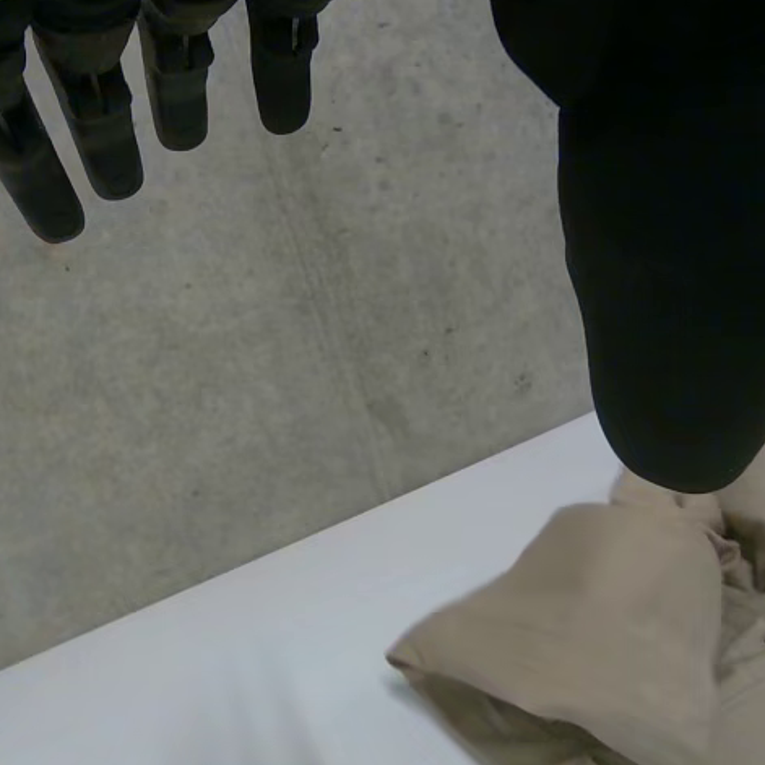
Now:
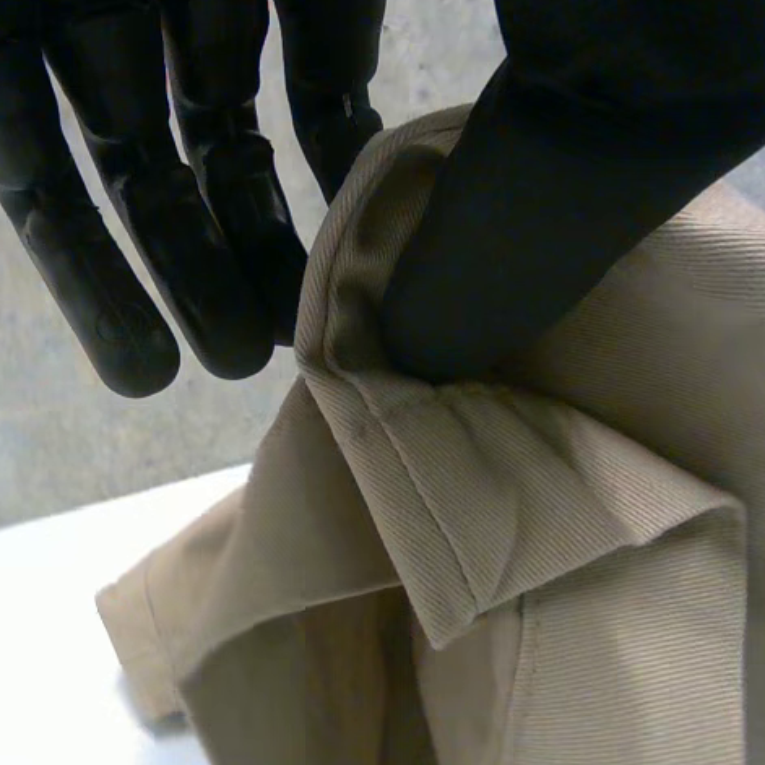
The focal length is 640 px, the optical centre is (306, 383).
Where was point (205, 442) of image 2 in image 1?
[216, 544]
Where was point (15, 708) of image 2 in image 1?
out of view
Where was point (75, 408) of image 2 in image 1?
[83, 530]
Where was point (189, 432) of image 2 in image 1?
[198, 537]
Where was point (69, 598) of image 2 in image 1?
[110, 740]
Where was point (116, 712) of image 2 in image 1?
out of view
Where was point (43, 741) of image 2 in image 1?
out of view
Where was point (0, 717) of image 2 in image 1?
out of view
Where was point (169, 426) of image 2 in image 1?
[179, 533]
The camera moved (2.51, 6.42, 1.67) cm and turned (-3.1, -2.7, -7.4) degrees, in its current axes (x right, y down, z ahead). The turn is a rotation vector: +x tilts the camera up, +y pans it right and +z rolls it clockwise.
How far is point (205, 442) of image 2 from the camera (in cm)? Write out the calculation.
Match in image 1: (216, 544)
Lens distortion: small
Corrected for the turn = (216, 544) rotated by (3.1, 2.7, 7.4) degrees = (230, 496)
Shift in y = 496 - 442 = 54 px
Pixels from centre = 496 - 383 = 113 px
Depth = (focal length × move down - pixels from centre × move ahead) / shift = (640 × 6.42 - 113 × 1.67) / 54 = (4108.8 - 188.71) / 54 = 3920.09 / 54 = 72.6 cm
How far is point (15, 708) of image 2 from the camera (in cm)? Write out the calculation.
Match in image 1: out of view, so can't triangulate
Estimated depth ≈ 39.5 cm
